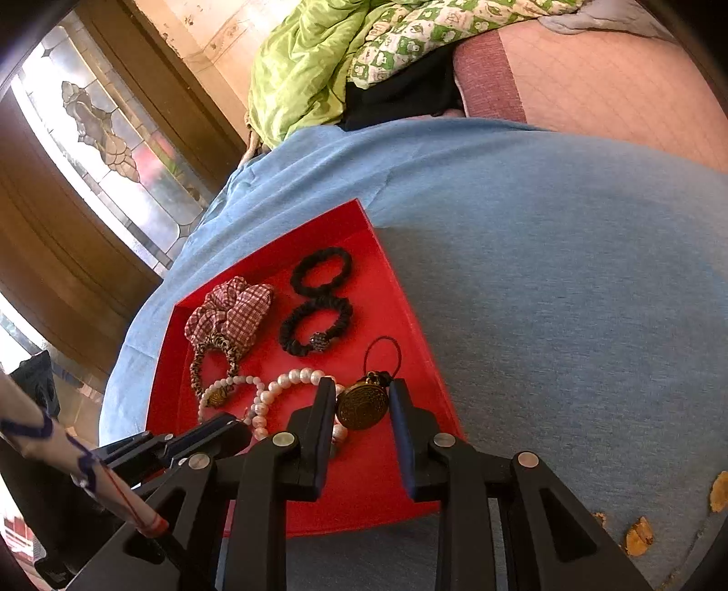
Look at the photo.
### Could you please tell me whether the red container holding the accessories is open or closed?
Open

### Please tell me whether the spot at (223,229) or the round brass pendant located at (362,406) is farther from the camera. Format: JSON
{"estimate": "spot at (223,229)"}

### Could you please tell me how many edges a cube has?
A cube has 12 edges.

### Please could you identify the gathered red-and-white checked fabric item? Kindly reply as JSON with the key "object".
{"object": "scrunchie"}

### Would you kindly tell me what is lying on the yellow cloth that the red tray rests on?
The cloth under the red tray is actually blue, and some small brownish-orange pieces are lying on it.

